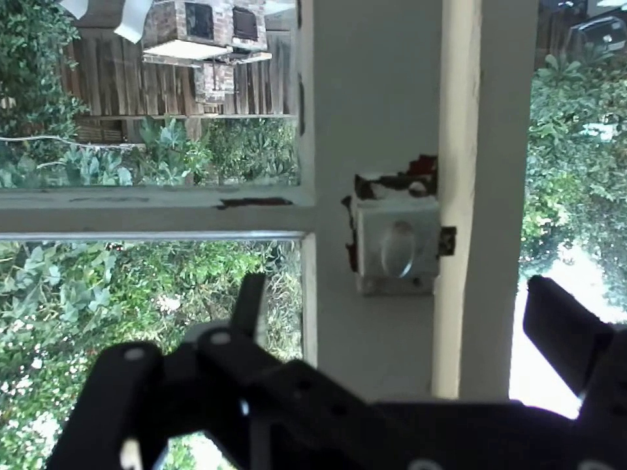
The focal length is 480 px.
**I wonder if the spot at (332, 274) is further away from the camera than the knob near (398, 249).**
Yes.

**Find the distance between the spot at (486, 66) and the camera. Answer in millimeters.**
272 mm.

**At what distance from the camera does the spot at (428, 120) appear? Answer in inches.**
7.0 in.

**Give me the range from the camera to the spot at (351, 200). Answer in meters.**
0.184 m.

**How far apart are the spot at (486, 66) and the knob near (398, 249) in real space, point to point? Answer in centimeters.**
16.4 cm.

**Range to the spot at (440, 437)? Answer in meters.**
0.086 m.

